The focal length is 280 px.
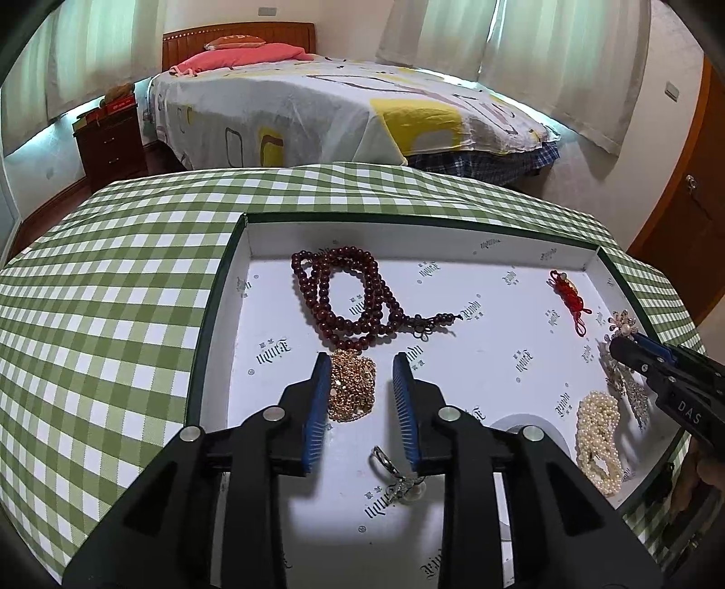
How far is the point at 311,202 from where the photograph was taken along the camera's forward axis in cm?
23.7

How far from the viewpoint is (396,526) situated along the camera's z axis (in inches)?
3.49

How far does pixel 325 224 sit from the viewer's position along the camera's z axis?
6.73 inches

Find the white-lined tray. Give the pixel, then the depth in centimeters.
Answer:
[453,238], 19.1 centimeters

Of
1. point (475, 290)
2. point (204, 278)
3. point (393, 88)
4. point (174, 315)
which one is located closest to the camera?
point (174, 315)

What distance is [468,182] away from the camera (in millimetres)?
370

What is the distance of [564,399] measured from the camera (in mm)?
136

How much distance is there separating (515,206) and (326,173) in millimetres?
270

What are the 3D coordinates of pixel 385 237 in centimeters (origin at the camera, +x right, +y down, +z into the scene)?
(1.5, -3.7, 18.4)

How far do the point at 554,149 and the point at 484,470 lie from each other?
4.987ft

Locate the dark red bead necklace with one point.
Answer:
(349, 295)

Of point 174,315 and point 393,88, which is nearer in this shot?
point 174,315

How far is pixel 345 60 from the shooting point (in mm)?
1622

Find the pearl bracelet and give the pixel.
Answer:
(595,435)

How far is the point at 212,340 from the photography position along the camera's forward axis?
108 mm

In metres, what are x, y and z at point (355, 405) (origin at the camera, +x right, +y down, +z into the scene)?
(-0.004, 0.053, 0.124)

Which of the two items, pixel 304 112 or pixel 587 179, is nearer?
pixel 304 112

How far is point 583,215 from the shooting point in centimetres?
41.5

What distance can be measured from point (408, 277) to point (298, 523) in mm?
159

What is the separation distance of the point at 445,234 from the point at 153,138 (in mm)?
2212
